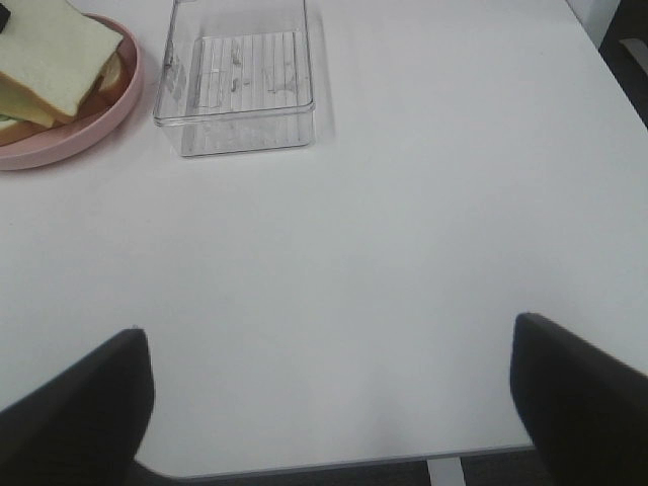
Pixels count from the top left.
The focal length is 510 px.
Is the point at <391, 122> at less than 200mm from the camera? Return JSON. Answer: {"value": false}
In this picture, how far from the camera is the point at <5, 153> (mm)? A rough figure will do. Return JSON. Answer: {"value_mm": 459}
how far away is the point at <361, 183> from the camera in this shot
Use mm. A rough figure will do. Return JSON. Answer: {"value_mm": 419}
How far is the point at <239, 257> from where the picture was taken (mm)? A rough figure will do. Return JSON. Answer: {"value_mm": 386}
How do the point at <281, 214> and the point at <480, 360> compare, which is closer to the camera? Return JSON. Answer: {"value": "point at <480, 360>"}
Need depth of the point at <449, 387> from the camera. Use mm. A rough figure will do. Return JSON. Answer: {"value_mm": 322}
